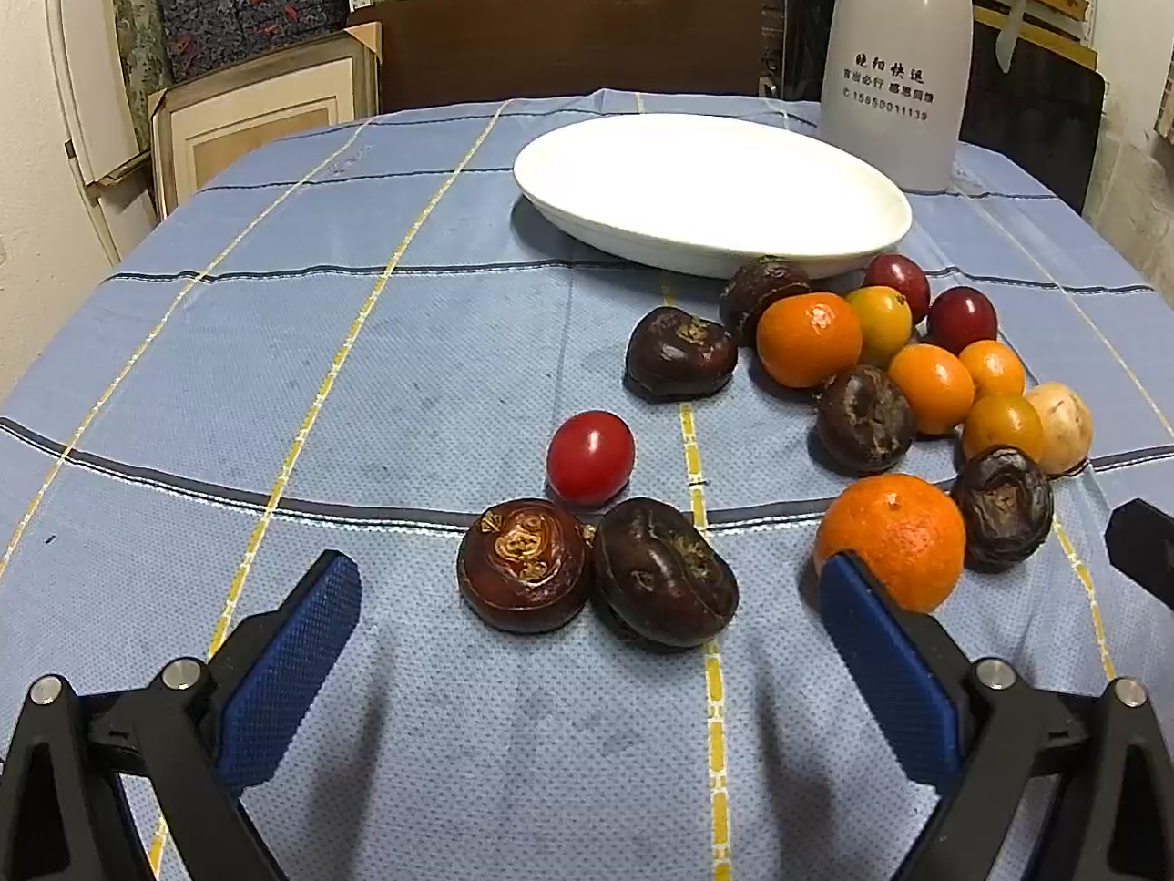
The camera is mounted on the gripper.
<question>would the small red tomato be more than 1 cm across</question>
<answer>Yes</answer>
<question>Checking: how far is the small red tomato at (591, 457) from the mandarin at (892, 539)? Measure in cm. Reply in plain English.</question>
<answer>I'd say 9 cm.</answer>
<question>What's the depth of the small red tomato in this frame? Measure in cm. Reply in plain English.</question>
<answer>Depth: 18 cm.</answer>
